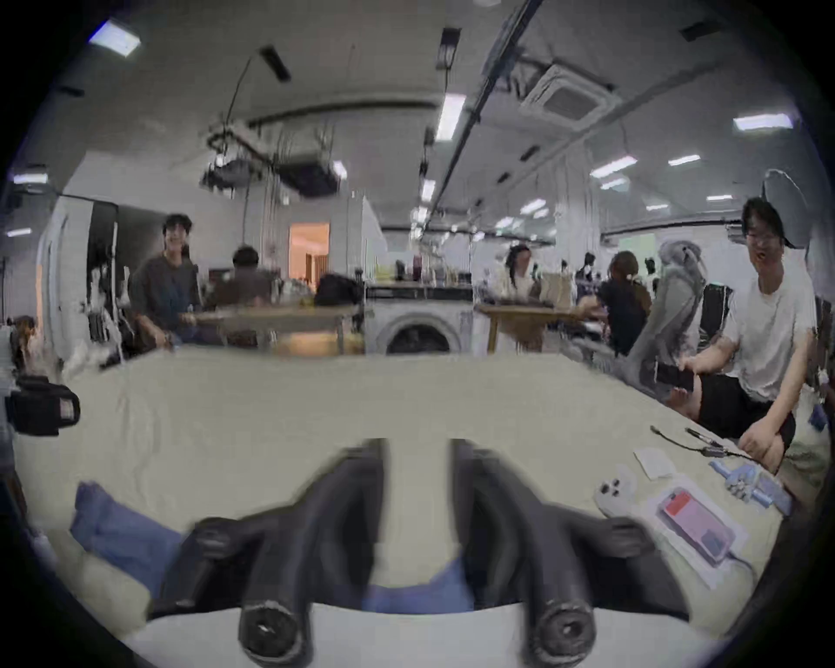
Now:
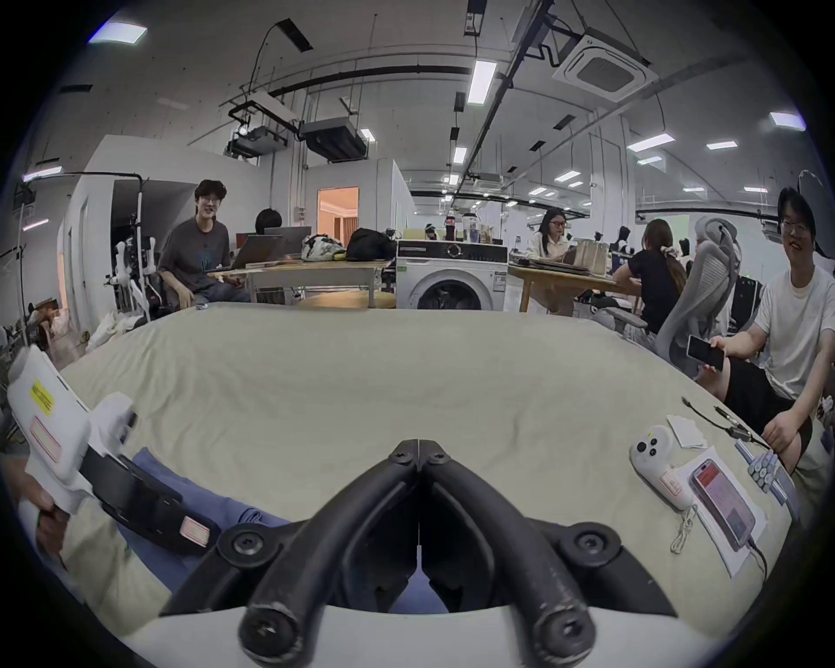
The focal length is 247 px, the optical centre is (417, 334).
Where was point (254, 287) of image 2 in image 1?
[225, 330]
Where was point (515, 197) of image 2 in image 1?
[482, 229]
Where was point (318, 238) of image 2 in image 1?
[288, 281]
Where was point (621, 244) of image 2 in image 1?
[587, 270]
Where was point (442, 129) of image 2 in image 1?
[412, 163]
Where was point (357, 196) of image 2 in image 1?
[328, 233]
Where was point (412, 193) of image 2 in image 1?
[382, 229]
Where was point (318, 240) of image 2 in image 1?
[287, 284]
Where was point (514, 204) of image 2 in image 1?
[482, 236]
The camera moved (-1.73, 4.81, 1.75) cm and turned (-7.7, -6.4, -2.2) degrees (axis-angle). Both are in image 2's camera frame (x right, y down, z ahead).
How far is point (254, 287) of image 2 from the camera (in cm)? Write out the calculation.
Match in image 1: (225, 330)
Lens distortion: too large to triangulate
Depth by eye ≈ 128.8 cm
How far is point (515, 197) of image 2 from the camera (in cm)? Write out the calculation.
Match in image 1: (482, 229)
Lens distortion: too large to triangulate
Depth by eye ≈ 706.7 cm
